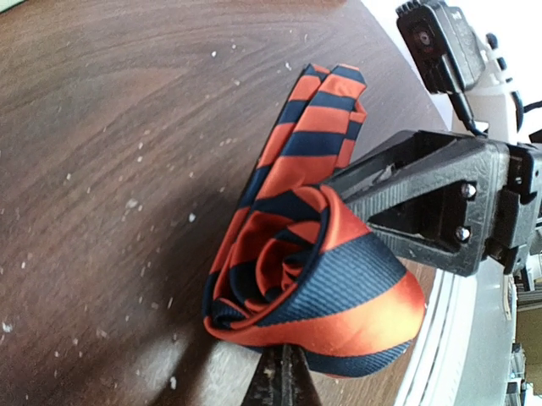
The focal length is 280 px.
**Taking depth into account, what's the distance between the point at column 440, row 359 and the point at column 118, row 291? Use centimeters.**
28.9 cm

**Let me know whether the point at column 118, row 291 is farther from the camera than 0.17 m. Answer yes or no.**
no

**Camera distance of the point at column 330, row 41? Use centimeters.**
26.8 cm

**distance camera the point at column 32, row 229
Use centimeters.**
7.9 cm

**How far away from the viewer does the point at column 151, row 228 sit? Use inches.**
4.3 in

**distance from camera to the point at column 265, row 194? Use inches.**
5.8 in

